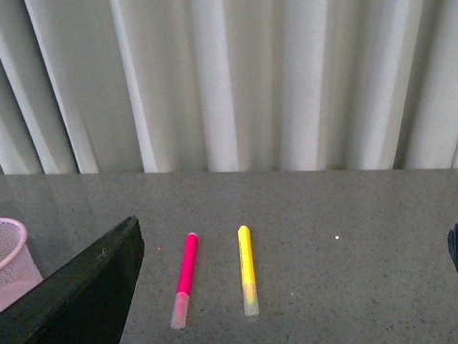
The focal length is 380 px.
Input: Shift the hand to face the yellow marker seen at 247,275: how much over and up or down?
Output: Left 2.4 centimetres, down 29.0 centimetres.
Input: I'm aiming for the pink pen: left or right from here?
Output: Left.
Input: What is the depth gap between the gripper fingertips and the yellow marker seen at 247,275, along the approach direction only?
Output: 23.5 centimetres.
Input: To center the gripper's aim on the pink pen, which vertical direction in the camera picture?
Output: Down.
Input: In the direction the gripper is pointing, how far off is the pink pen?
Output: 21.7 centimetres.
